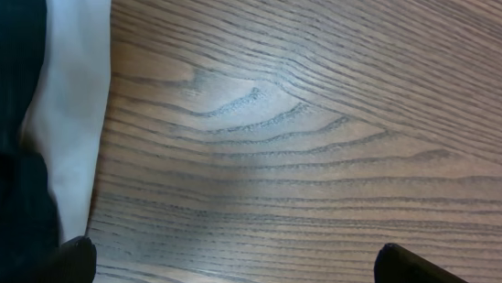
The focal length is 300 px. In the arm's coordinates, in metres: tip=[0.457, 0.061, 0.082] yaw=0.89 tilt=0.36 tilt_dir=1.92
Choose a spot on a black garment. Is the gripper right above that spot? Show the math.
Black garment: pixel (0, 209)
Spot straight below the gripper: (208, 183)
Offset right in the image ≈ -0.097 m
Offset up in the image ≈ 0.000 m
Image right, in the arm's axes = (cos(yaw), sin(yaw)) = (cos(0.89), sin(0.89)) = (0.629, 0.777)
Image up, in the arm's axes = (-sin(yaw), cos(yaw)) = (-0.777, 0.629)
Move = offset right · image right + offset up · image up = -0.097 · (0.629, 0.777) + 0.000 · (-0.777, 0.629) = (-0.061, -0.075) m
Target = tip + move = (0.457, 0.061) + (-0.061, -0.075) = (0.396, -0.014) m
Distance to move = √((-0.061)² + (-0.075)²) = 0.097 m
Lined up (within 0.02 m)? 0.097 ≥ 0.02, so no
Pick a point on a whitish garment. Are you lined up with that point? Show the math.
Whitish garment: pixel (63, 124)
Spot straight below the gripper: (208, 183)
Offset right in the image ≈ -0.071 m
Offset up in the image ≈ 0.037 m
Image right, in the arm's axes = (cos(yaw), sin(yaw)) = (cos(0.89), sin(0.89)) = (0.629, 0.777)
Image up, in the arm's axes = (-sin(yaw), cos(yaw)) = (-0.777, 0.629)
Move = offset right · image right + offset up · image up = -0.071 · (0.629, 0.777) + 0.037 · (-0.777, 0.629) = (-0.073, -0.032) m
Target = tip + move = (0.457, 0.061) + (-0.073, -0.032) = (0.384, 0.029) m
Distance to move = √((-0.073)² + (-0.032)²) = 0.080 m
Lined up (within 0.02 m)? 0.080 ≥ 0.02, so no
